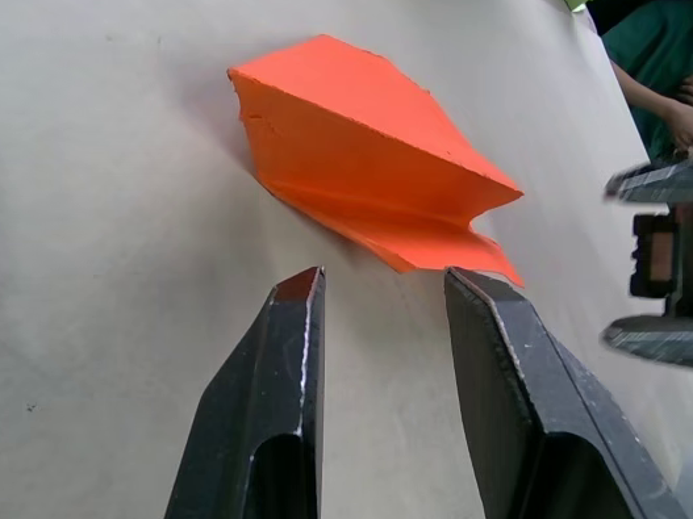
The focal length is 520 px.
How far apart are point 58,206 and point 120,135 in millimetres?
25

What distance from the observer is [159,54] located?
13.9cm

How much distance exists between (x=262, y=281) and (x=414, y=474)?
0.244 ft

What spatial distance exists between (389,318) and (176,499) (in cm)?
11.5

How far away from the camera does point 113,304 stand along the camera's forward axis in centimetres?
10.8

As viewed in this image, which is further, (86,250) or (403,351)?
(403,351)

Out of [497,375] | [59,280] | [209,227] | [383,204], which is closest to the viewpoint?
[497,375]

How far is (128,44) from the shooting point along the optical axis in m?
0.13

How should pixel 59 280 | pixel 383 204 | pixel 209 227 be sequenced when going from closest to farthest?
pixel 59 280 → pixel 209 227 → pixel 383 204

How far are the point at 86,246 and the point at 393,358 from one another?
9.5 centimetres

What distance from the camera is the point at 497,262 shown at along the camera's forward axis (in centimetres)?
17.8

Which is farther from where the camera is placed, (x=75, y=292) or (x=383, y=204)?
(x=383, y=204)

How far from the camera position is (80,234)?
0.11 meters

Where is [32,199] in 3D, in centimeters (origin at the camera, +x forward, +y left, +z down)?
(10.4, 6.4, -1.2)

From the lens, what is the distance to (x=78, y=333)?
10.2 cm

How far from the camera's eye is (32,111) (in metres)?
0.11

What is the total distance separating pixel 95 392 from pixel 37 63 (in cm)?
7.4

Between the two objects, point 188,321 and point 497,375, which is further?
point 188,321

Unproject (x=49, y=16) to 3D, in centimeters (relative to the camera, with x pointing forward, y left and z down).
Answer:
(12.0, 7.0, -5.8)

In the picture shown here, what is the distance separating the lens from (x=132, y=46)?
13.4 cm

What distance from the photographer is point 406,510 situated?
0.486 feet

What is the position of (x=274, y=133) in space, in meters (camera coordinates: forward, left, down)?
(0.145, 0.020, -0.036)

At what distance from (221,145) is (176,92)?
0.059 feet
